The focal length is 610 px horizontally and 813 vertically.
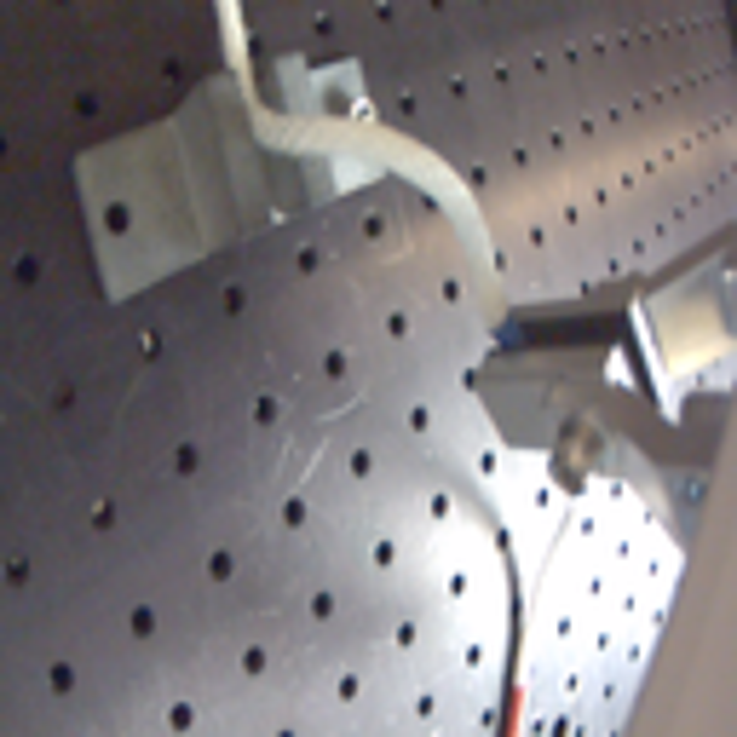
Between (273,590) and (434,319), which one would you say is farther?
(434,319)

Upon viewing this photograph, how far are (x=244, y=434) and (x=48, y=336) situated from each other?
54 mm

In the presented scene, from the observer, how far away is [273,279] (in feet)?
0.524

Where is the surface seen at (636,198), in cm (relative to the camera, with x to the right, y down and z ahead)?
(12.2, -6.1, 26.1)

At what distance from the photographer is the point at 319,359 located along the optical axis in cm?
16.9

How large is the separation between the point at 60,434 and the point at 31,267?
35 millimetres

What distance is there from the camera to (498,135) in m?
0.207

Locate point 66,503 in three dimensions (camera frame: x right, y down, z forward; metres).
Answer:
(-0.073, 0.023, 0.130)

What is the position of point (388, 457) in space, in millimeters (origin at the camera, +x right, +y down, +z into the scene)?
(4, 19, 183)

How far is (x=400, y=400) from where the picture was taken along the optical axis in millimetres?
185

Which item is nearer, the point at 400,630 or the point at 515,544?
the point at 400,630

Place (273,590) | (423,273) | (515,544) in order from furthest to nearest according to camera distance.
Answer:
(515,544), (423,273), (273,590)

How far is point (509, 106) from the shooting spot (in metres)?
0.210

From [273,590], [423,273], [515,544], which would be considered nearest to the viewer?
[273,590]

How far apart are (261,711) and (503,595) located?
9.7 cm

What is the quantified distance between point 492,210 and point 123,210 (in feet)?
0.405

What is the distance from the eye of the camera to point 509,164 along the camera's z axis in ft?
0.690

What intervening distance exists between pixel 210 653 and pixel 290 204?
91 mm

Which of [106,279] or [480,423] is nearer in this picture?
[106,279]

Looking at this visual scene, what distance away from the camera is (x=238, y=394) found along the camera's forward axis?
0.155m

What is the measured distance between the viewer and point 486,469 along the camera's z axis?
0.212 meters

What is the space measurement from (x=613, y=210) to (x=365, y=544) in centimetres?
15.8

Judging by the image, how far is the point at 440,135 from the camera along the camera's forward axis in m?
0.192
